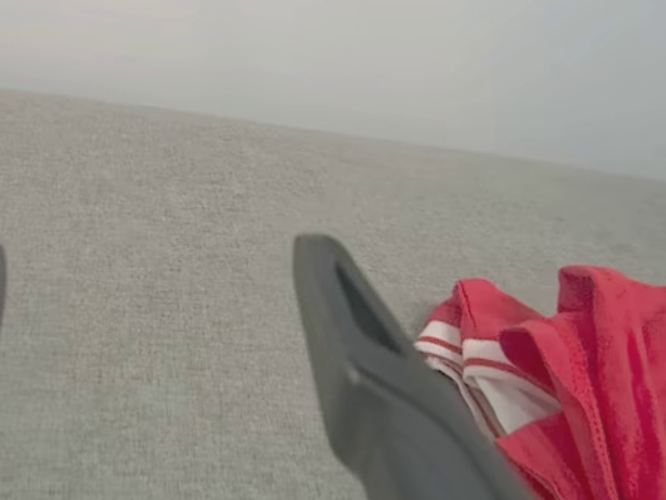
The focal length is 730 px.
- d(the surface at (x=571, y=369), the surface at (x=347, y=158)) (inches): 8.2
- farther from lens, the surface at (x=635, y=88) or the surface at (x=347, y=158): surface at (x=635, y=88)
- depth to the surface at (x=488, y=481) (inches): 3.0
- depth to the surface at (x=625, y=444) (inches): 9.9
